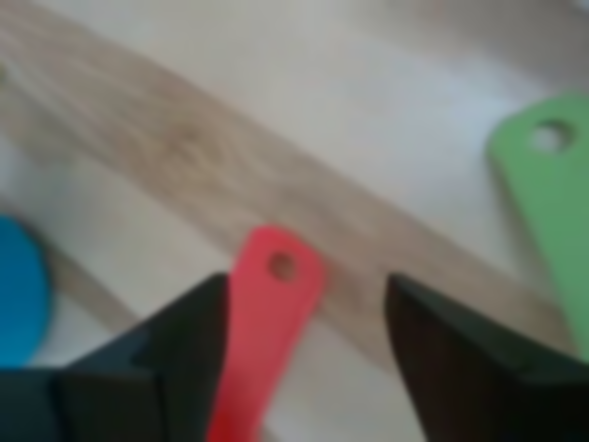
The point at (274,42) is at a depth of 5.6 inches.
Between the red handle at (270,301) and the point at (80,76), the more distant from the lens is the point at (80,76).
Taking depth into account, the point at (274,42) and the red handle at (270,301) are 3.6 inches apart.
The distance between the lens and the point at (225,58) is 5.8 inches.
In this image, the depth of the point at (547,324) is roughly 4.5 inches.
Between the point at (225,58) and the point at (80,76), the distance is 2.8 inches.
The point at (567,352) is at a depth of 4.5 inches.
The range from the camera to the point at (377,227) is 5.1 inches.
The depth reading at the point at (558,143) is 4.4 inches.
